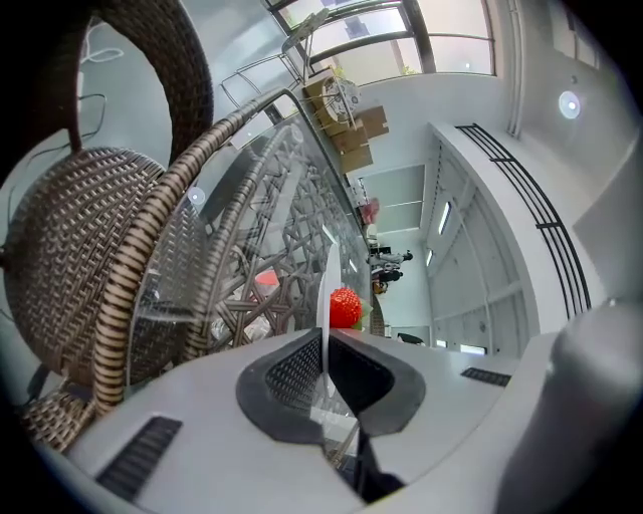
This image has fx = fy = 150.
1. Please estimate how far the surface at (348, 130) lies from the surface at (425, 268).
[A] 10.64 meters
[B] 5.24 meters
[B] 5.24 meters
2. Depth estimate for the surface at (425, 268), please.
[A] 10.93 meters
[B] 5.11 meters
[B] 5.11 meters
3. Would you say the surface at (380, 121) lies more than 1 meter from where the camera is?
[A] No
[B] Yes
[B] Yes
4. Calculate the distance from the surface at (280, 263) to the surface at (248, 199).
[A] 0.04 meters
[B] 0.18 meters
[C] 0.07 meters
[D] 0.11 meters
[C] 0.07 meters
5. the camera and the surface at (248, 199) more than 0.25 meters apart?
[A] No
[B] Yes
[A] No
